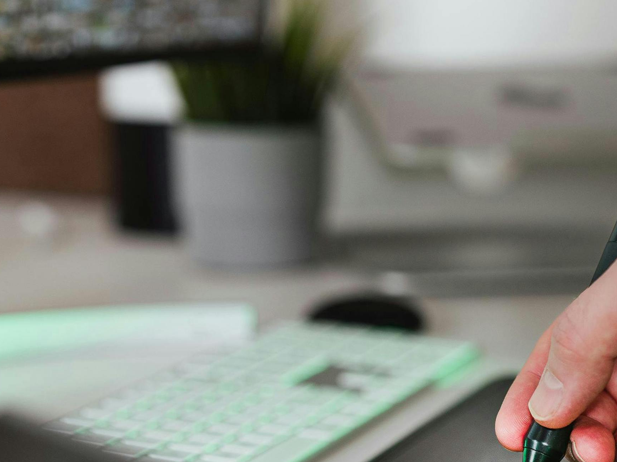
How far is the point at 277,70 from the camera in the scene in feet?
2.96

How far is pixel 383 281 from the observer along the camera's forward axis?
0.82 m

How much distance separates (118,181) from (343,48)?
25 centimetres

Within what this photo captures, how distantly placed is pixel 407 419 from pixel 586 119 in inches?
16.7

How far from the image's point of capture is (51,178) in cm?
121

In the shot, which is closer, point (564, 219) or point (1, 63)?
point (1, 63)

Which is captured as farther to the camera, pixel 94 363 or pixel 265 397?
pixel 94 363

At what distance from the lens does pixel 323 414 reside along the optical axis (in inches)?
19.3

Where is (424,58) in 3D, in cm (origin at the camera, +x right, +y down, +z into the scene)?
(12, -18, 109)

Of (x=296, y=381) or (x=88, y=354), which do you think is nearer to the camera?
(x=296, y=381)

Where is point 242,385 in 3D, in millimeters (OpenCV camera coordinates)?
(-32, 76, 531)

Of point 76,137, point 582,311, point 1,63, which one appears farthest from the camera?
point 76,137

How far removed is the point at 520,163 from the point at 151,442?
0.68 metres

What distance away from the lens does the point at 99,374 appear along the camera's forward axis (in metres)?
0.61

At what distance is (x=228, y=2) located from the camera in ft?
2.75

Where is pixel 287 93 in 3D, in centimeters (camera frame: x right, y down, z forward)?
(-2, -12, 91)

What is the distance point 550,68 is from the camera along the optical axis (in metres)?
0.99

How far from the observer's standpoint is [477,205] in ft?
3.64

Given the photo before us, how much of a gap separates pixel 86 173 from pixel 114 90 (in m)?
0.19

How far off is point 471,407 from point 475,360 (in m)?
0.11

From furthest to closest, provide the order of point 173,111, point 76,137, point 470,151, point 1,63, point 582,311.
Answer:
point 76,137 → point 173,111 → point 470,151 → point 1,63 → point 582,311

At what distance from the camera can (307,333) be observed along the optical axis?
0.63m

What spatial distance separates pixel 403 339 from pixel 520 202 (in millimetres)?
523
